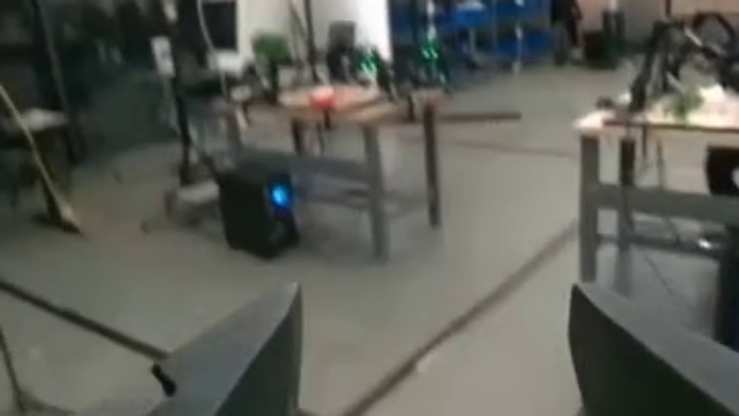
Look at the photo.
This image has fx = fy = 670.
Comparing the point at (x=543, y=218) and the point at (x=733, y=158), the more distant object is the point at (x=543, y=218).
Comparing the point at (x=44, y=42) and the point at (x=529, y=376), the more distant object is the point at (x=44, y=42).
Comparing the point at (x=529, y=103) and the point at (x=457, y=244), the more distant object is the point at (x=529, y=103).
